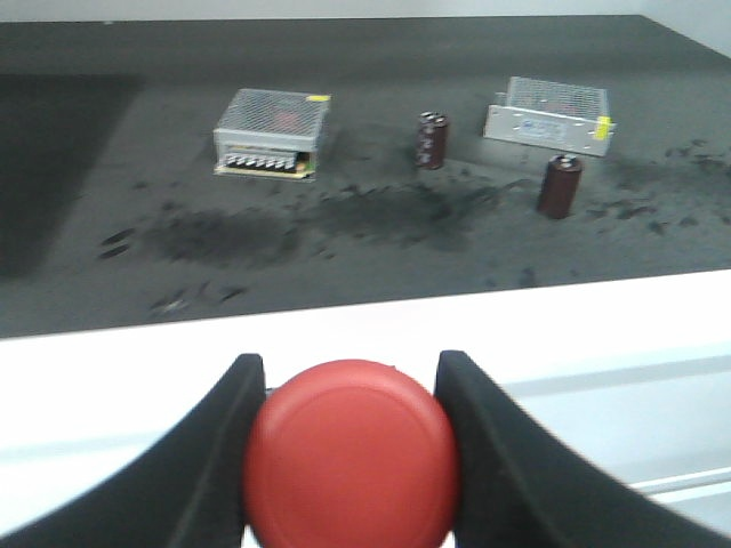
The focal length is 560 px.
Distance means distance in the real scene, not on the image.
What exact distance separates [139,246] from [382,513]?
41.2 centimetres

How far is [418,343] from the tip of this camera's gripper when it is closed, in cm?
24.3

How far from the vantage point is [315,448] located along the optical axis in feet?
0.308

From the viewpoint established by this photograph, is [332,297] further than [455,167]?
No

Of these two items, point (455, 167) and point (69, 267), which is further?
point (455, 167)

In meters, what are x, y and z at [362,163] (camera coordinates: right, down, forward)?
(0.010, -0.088, 0.583)

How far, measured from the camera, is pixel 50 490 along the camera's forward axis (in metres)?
0.316

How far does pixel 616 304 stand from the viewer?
1.293 feet

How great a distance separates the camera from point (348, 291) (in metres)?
0.426

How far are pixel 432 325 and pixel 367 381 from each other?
0.276m

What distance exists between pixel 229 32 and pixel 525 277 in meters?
0.671

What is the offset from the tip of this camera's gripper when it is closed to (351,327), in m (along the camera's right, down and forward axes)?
(-0.001, 0.020, 0.245)

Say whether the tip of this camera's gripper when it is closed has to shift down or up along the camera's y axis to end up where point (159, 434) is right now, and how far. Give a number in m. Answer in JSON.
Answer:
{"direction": "down", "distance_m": 0.075}

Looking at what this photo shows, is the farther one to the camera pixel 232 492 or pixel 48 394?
pixel 48 394

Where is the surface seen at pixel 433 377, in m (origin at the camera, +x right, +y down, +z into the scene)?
(0.048, 0.076, 0.336)

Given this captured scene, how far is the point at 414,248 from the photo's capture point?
1.547 feet

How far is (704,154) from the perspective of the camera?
0.630 m

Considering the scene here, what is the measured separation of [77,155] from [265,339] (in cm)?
34.6

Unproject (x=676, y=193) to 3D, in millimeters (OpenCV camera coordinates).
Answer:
(319, -55, 562)

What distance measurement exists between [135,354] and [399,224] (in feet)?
0.812

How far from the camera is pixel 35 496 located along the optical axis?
31.4cm

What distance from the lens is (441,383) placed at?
0.109m

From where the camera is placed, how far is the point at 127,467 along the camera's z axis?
0.076 metres

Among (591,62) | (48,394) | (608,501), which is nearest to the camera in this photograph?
(608,501)

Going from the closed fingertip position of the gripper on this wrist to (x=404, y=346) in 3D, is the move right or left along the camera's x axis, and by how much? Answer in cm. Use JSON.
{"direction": "right", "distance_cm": 3.2}

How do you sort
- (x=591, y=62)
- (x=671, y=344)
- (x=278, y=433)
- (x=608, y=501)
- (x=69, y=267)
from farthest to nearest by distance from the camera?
(x=591, y=62) > (x=69, y=267) > (x=671, y=344) > (x=278, y=433) > (x=608, y=501)

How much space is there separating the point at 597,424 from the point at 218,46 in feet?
2.364
